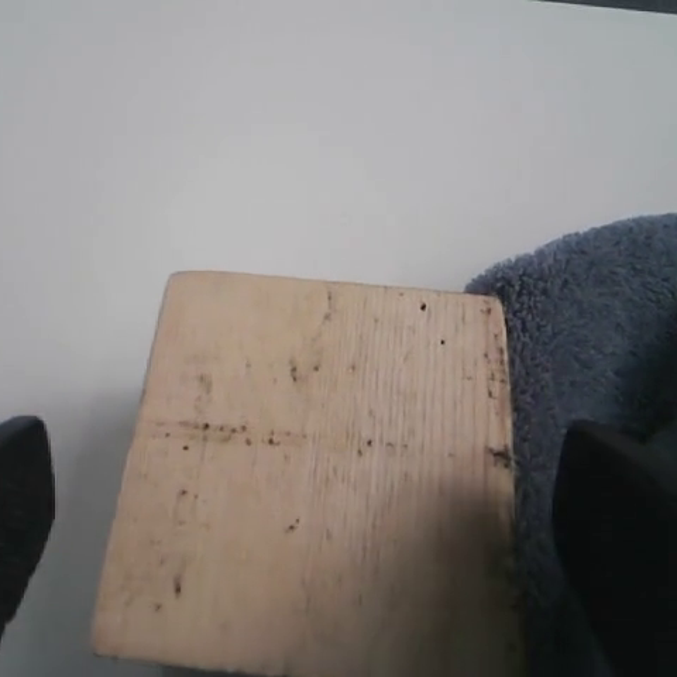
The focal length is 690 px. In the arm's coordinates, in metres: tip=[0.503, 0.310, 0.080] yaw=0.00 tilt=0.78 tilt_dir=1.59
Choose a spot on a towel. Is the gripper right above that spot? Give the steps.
Towel: pixel (635, 323)
Where the gripper would land: (304, 505)
Error right in the image ~ 0.083 m
Error up in the image ~ 0.052 m
Image right, in the arm's axes = (cos(yaw), sin(yaw)) = (cos(0.00), sin(0.00)) = (1.000, 0.000)
Image up, in the arm's axes = (-sin(yaw), cos(yaw)) = (0.000, 1.000)
Move = error right * image right + error up * image up = 0.083 * (1.000, 0.000) + 0.052 * (0.000, 1.000) = (0.083, 0.052) m
New position = tip + move = (0.503, 0.310) + (0.083, 0.052) = (0.586, 0.362) m
Distance to move = sqrt(0.083**2 + 0.052**2) = 0.098 m
Lined up (within 0.02 m)? 0.098 >= 0.02, so no
